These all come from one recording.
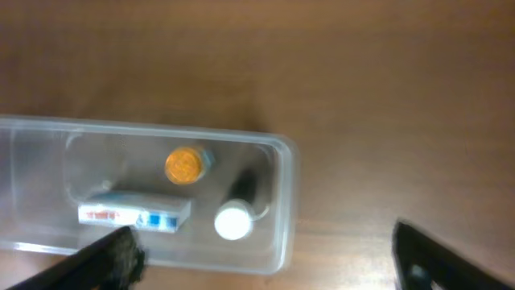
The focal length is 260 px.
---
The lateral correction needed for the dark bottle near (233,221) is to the left.
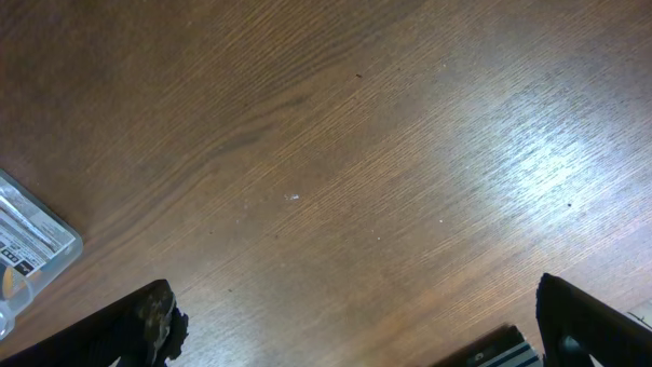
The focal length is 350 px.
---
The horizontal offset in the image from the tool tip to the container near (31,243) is 25 centimeters left.
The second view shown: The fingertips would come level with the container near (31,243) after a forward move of 15 centimeters.
